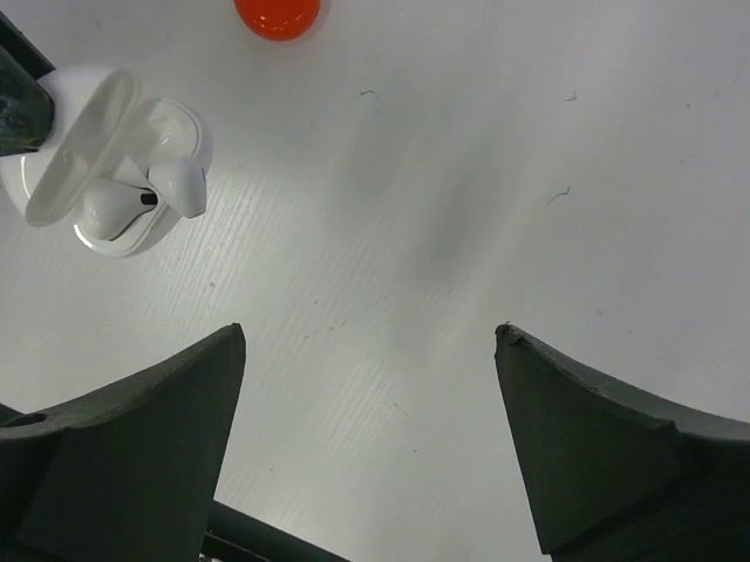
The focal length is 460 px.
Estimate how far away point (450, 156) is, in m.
0.28
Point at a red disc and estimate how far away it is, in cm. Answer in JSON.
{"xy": [277, 20], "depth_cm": 25.6}
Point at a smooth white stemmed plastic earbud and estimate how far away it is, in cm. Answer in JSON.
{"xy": [113, 204], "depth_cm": 12.2}
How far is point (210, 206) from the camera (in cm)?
29.3
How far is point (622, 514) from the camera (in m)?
0.07
